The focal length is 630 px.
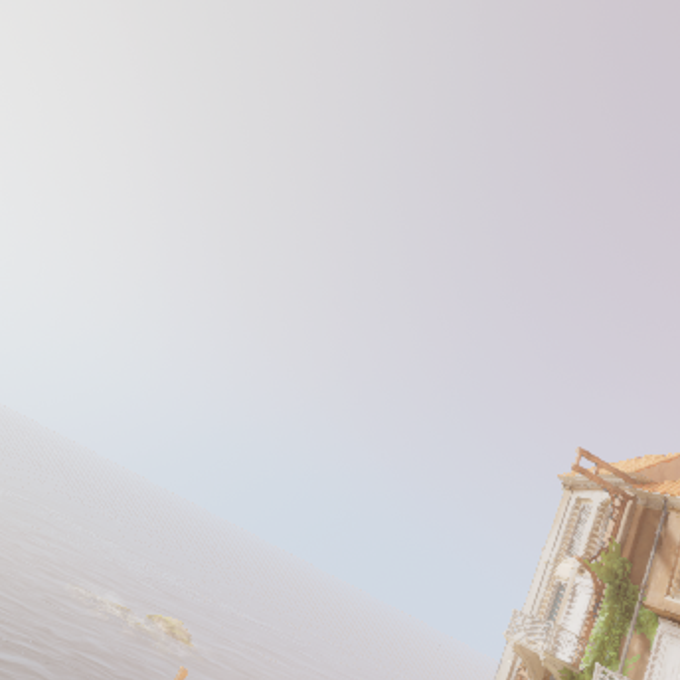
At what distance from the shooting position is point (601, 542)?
28631mm

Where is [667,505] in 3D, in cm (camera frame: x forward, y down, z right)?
(2593, 695, 1394)

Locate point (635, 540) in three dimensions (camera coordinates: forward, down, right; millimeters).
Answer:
(26248, 8475, 12669)

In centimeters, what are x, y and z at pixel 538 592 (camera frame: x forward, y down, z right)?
(3065, 1219, 985)

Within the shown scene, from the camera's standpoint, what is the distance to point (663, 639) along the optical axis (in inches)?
918

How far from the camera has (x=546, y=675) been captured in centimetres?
2764

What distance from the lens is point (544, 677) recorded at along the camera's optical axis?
27133 mm

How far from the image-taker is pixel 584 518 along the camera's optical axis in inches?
1191

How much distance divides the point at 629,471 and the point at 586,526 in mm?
3811

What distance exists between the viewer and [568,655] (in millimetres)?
26503

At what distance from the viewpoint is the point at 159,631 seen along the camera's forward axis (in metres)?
63.6

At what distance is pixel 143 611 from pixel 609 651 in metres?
60.6

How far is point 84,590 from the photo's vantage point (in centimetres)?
6567

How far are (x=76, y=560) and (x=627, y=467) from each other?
73696mm

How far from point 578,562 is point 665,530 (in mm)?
5039

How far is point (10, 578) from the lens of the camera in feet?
195
